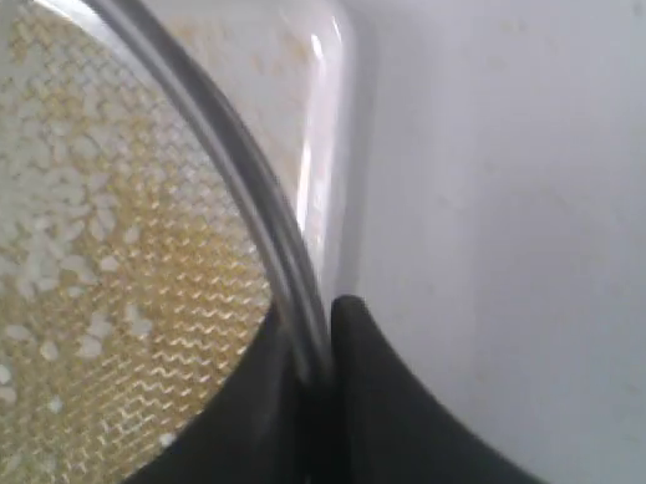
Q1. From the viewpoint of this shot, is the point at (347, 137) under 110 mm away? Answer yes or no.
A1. No

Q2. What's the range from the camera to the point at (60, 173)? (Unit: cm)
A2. The camera is 15.1 cm from the point at (60, 173).

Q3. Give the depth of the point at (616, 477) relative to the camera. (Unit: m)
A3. Roughly 0.205 m from the viewpoint.

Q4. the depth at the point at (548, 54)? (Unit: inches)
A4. Close to 8.7 in.

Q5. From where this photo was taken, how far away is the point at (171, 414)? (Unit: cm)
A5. I'd estimate 15.4 cm.

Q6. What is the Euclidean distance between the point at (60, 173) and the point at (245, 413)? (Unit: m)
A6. Around 0.095 m.

